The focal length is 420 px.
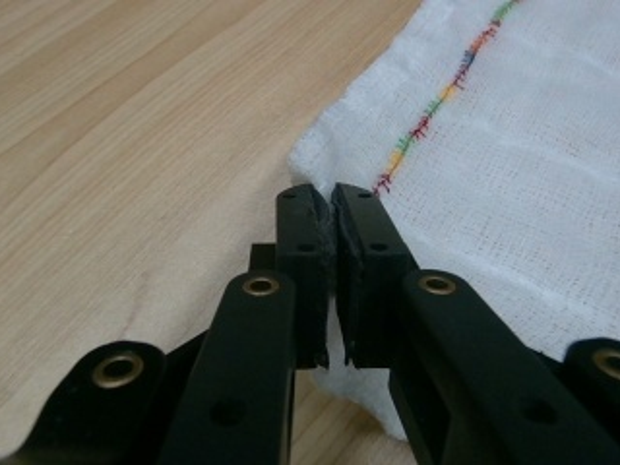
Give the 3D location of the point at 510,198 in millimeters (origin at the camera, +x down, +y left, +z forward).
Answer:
(-9, -55, 118)

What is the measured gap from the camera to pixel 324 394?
0.339 feet

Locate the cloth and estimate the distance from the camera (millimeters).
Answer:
(502, 173), 123 millimeters

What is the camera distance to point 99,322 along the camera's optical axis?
4.53 inches

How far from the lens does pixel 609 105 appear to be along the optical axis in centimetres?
15.3

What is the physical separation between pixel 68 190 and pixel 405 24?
14.1cm

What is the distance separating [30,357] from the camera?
11.0 cm

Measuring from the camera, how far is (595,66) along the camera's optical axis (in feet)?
0.531

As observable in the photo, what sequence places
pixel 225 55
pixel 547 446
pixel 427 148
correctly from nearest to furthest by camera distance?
pixel 547 446, pixel 427 148, pixel 225 55

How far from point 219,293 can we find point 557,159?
0.109 metres

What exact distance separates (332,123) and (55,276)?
0.093m

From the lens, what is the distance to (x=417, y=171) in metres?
0.122

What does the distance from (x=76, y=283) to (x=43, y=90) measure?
0.263 ft

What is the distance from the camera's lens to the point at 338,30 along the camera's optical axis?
16.9 cm

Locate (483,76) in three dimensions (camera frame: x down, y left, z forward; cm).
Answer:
(-5.6, -6.2, 15.3)

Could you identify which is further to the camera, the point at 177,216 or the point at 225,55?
the point at 225,55

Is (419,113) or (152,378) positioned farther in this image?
(419,113)

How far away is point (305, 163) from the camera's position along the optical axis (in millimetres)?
114
